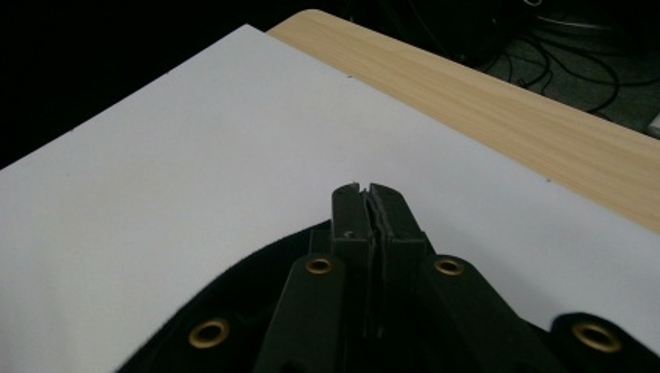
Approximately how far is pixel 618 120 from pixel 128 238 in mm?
1343

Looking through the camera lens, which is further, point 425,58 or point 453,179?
point 425,58

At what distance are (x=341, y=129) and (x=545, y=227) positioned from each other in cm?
16.8

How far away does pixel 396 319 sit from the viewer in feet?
0.264

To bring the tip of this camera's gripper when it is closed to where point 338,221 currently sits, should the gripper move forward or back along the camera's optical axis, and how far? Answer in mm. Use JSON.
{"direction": "back", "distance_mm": 25}

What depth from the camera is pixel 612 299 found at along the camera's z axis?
0.587ft

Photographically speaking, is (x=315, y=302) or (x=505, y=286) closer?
(x=315, y=302)

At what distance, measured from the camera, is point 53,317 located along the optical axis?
242 millimetres

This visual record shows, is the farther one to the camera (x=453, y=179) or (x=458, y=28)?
(x=458, y=28)

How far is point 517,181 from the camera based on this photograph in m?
0.232

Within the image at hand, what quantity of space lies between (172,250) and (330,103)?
0.187 metres

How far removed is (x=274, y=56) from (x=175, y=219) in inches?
8.67

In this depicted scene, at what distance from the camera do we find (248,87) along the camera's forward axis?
36.3 centimetres

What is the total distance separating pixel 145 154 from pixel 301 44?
0.233 m

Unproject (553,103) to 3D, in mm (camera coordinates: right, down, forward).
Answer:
(196, -73, 294)

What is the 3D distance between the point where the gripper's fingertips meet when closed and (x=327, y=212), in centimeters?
13.7

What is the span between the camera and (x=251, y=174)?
0.937ft

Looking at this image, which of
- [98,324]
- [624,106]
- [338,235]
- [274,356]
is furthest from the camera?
[624,106]

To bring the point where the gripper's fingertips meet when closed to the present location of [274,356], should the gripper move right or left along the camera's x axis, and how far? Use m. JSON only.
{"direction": "left", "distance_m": 0.017}

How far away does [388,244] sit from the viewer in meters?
0.077

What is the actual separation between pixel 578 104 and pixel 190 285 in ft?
4.342

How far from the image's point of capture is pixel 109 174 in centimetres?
32.5

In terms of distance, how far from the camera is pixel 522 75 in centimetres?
124.8

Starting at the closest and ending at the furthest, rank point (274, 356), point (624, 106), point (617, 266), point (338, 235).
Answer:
1. point (274, 356)
2. point (338, 235)
3. point (617, 266)
4. point (624, 106)

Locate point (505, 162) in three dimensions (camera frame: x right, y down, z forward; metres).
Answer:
(0.126, -0.017, 0.243)

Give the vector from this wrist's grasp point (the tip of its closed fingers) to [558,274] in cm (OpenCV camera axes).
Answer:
(12.1, 4.4, 7.9)

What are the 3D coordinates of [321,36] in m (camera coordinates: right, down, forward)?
(-0.011, -0.194, 0.437)
